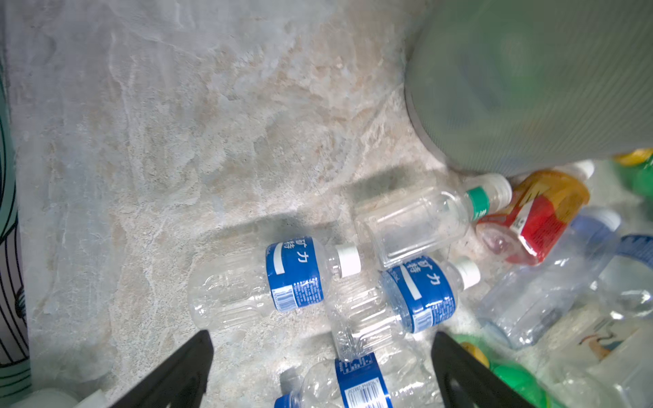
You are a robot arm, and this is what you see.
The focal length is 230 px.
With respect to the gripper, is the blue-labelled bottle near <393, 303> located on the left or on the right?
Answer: Relative to my fingers, the blue-labelled bottle near <393, 303> is on my right.
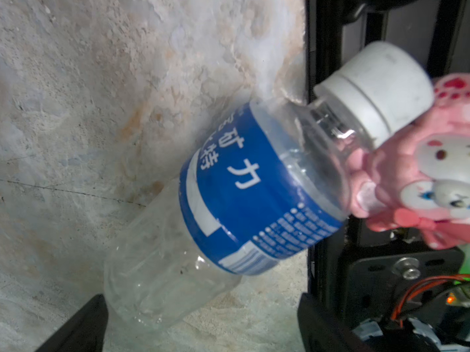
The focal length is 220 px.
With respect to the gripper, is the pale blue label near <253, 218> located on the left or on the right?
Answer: Relative to my fingers, the pale blue label is on my right.
